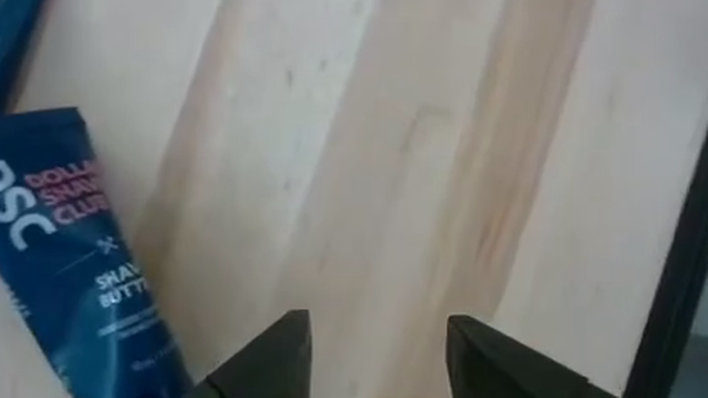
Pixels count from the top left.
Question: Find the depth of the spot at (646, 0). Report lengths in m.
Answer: 0.210 m.

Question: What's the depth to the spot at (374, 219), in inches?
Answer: 7.2 in.

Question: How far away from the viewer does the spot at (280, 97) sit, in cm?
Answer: 17.6 cm.

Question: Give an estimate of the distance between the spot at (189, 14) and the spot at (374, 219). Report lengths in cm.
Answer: 8.7 cm.

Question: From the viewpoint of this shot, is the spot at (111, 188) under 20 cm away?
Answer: Yes.

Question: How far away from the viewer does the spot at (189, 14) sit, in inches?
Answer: 6.7 in.

